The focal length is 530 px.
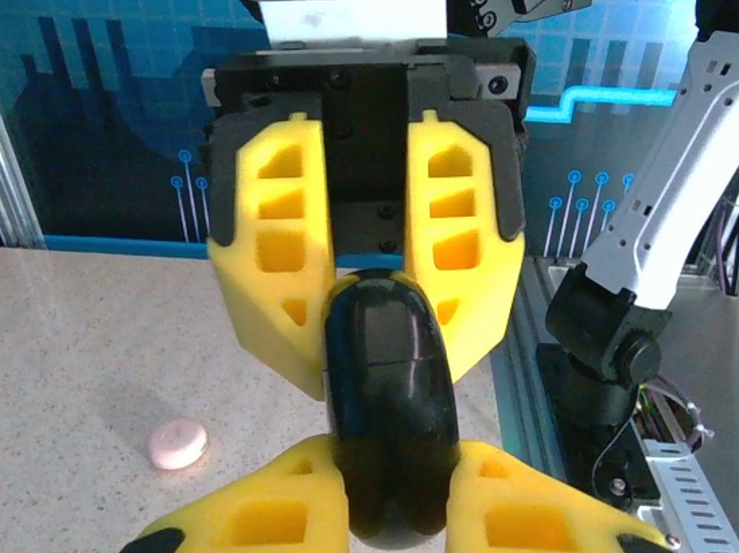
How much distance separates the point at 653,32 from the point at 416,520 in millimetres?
694

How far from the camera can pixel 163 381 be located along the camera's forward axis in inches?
21.05

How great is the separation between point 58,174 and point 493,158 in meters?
0.821

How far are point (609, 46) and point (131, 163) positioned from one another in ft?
2.128

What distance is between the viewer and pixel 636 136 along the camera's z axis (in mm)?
655

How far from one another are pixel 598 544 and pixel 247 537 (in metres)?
0.044

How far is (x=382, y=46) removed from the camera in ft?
0.506

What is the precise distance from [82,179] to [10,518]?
515 mm

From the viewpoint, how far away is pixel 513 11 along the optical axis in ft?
0.697

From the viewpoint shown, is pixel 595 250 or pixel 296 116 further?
pixel 595 250

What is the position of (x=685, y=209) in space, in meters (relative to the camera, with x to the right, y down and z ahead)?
(0.229, -0.049, 0.367)

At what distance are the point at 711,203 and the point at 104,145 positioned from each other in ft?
2.418

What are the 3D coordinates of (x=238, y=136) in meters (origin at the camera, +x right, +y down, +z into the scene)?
(-0.031, -0.033, 0.127)

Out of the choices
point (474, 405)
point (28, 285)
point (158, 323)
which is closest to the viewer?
point (474, 405)

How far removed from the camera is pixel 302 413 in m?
0.496

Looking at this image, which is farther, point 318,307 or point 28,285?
point 28,285

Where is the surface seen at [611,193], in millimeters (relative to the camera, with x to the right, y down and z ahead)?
(327, -113, 693)

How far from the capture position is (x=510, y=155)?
12.3 centimetres

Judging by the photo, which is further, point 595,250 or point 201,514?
point 595,250

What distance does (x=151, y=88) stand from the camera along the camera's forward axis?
69.7 cm

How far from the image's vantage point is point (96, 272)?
2.351ft

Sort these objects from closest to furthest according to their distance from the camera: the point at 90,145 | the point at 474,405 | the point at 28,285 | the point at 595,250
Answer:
the point at 595,250, the point at 474,405, the point at 28,285, the point at 90,145

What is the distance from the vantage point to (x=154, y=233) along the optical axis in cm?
80.9
